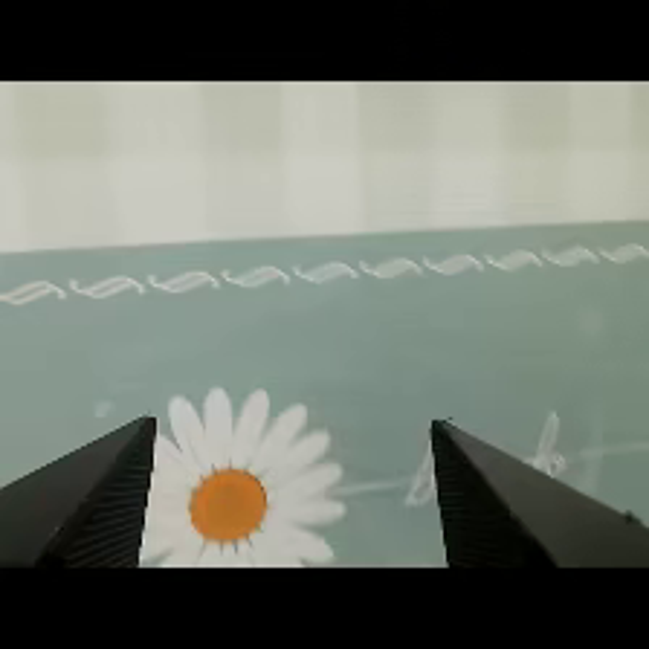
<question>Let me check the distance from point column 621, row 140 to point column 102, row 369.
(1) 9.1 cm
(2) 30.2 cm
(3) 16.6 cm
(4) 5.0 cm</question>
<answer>(2) 30.2 cm</answer>
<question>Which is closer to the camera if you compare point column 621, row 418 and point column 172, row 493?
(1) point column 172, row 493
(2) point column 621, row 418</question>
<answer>(1) point column 172, row 493</answer>
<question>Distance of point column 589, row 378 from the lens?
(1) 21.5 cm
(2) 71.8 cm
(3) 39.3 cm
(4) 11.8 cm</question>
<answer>(3) 39.3 cm</answer>
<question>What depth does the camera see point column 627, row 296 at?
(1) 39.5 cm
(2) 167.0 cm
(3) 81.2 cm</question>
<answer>(1) 39.5 cm</answer>
